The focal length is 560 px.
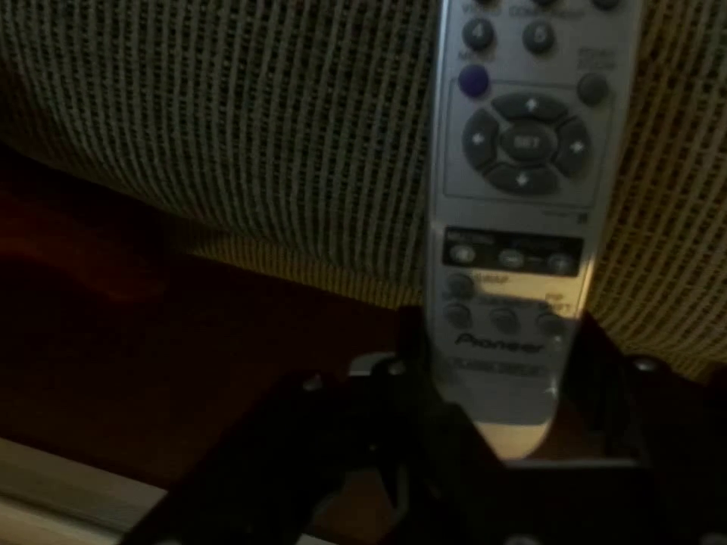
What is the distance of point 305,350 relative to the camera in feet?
1.376

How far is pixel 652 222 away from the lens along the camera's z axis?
185 millimetres

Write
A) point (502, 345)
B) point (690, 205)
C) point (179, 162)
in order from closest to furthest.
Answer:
point (502, 345), point (690, 205), point (179, 162)

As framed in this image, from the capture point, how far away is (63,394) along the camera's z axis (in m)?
0.452

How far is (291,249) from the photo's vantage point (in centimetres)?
24.9

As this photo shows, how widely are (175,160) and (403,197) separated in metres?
0.088

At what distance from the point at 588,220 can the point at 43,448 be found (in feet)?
1.520

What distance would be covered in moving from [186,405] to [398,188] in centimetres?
31.4

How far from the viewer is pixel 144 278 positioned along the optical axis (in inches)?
14.50

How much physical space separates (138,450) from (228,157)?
324 mm

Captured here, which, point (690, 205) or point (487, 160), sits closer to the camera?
point (487, 160)

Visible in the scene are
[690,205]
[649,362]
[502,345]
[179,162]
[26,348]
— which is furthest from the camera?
[26,348]

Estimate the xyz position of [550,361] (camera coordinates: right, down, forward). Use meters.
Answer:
(0.051, 0.024, 0.149)

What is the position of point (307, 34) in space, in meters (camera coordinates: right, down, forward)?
(-0.018, -0.076, 0.178)

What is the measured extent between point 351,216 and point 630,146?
0.099m

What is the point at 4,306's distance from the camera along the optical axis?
1.497 ft

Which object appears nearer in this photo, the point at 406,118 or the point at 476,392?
the point at 476,392

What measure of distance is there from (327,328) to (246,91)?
24.9 cm

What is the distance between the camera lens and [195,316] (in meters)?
0.425

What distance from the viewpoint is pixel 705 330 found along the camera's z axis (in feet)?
0.659

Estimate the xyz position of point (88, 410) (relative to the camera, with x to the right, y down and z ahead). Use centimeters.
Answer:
(-21.6, 10.9, 44.9)

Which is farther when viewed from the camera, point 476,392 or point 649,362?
point 476,392

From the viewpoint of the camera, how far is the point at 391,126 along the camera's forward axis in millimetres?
187
